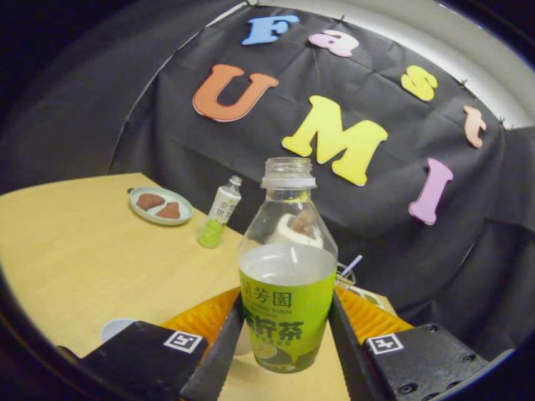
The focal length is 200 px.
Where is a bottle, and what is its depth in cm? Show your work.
Location: (288, 247)
Edges: (239, 265), (336, 265)
Span in pixels = 336 - 239 = 97 px
True span ≈ 5.5 cm
Depth = focal length * true span / span in pixels = 200 * 5.5 / 97 = 11.3 cm
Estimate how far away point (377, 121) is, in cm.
66.2
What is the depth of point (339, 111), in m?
0.651
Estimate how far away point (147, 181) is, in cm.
56.2
